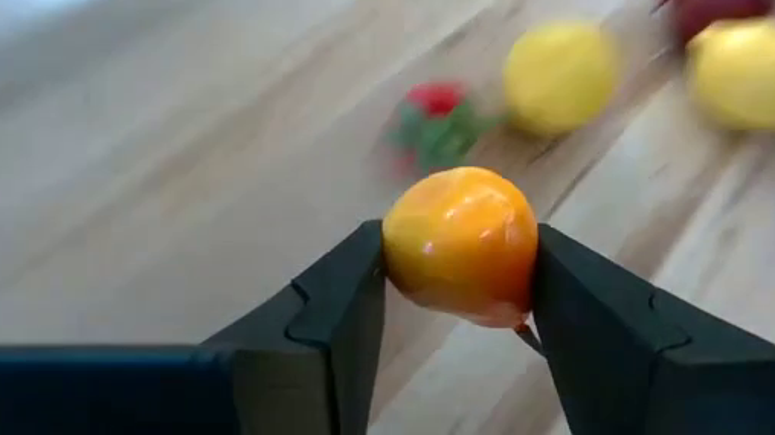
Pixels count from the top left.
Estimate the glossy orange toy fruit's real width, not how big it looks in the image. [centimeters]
Approx. 2.8 cm
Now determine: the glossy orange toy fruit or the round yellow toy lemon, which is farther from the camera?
The round yellow toy lemon
